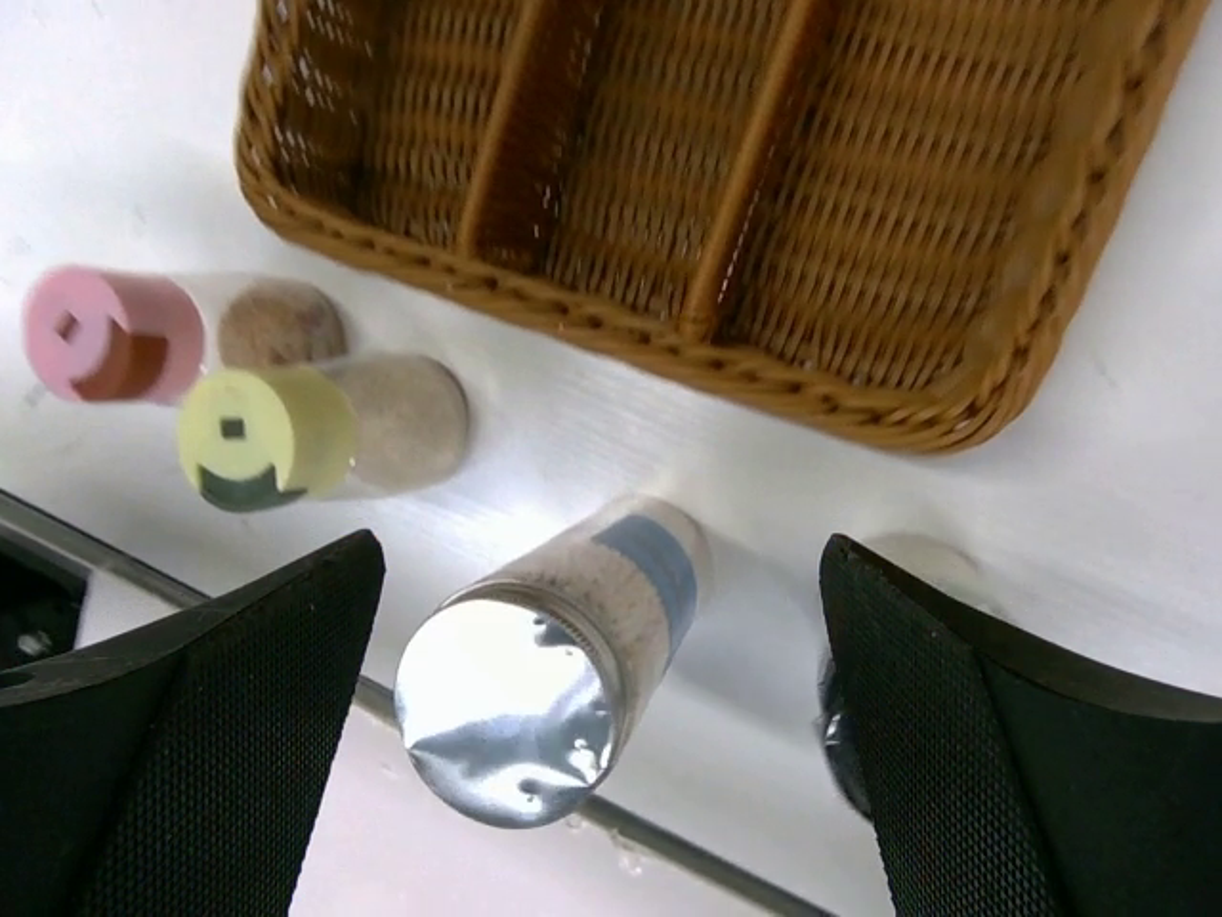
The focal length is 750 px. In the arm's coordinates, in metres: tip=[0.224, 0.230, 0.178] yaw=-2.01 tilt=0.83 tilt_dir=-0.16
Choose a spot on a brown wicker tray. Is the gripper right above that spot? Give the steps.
Brown wicker tray: at (829, 220)
Going straight down, the gripper lands at: (728, 469)
Offset right in the image ≈ 0.038 m
Offset up in the image ≈ 0.095 m
Image right, in the arm's axes = (cos(yaw), sin(yaw)) = (cos(-2.01), sin(-2.01)) = (-0.425, -0.905)
Image up, in the arm's axes = (-sin(yaw), cos(yaw)) = (0.905, -0.425)
Move = offset right * image right + offset up * image up = 0.038 * (-0.425, -0.905) + 0.095 * (0.905, -0.425) = (0.070, -0.075) m
Goal = tip + move = (0.224, 0.230) + (0.070, -0.075) = (0.294, 0.155) m
Distance to move = sqrt(0.070^2 + (-0.075)^2) = 0.103 m
Lined up (within 0.02 m)? 0.103 >= 0.02, so no
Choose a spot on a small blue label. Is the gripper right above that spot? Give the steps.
Small blue label: at (634, 535)
Going straight down, the gripper lands at: (728, 469)
Offset right in the image ≈ -0.020 m
Offset up in the image ≈ -0.016 m
Image right, in the arm's axes = (cos(yaw), sin(yaw)) = (cos(-2.01), sin(-2.01)) = (-0.425, -0.905)
Image up, in the arm's axes = (-sin(yaw), cos(yaw)) = (0.905, -0.425)
Move = offset right * image right + offset up * image up = -0.020 * (-0.425, -0.905) + (-0.016) * (0.905, -0.425) = (-0.006, 0.025) m
Goal = tip + move = (0.224, 0.230) + (-0.006, 0.025) = (0.218, 0.255) m
Distance to move = sqrt((-0.006)^2 + 0.025^2) = 0.026 m
Lined up (within 0.02 m)? 0.026 >= 0.02, so no
